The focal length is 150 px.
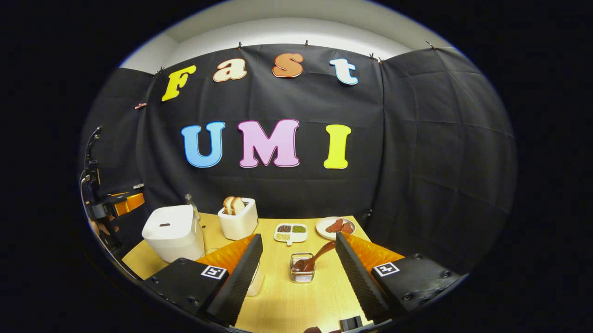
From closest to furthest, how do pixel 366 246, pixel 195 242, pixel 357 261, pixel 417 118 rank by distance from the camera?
pixel 357 261
pixel 366 246
pixel 195 242
pixel 417 118

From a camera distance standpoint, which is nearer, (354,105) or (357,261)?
(357,261)

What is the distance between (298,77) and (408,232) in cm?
133.4

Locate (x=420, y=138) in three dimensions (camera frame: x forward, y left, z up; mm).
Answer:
(629, -735, 208)

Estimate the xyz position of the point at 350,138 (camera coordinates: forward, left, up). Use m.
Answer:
(0.898, -0.350, 0.227)

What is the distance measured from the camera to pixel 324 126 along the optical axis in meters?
0.869

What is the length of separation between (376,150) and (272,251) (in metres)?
0.947

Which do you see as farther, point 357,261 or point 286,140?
point 286,140

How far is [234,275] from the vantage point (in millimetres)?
63

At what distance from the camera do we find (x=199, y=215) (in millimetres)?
780

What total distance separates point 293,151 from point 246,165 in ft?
0.984

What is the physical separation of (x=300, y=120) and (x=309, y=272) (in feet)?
2.800

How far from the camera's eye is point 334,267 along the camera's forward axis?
42.3cm

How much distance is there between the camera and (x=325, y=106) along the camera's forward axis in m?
0.850

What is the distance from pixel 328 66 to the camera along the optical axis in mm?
806

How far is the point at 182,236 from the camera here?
0.326 m

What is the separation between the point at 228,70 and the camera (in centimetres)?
71.6
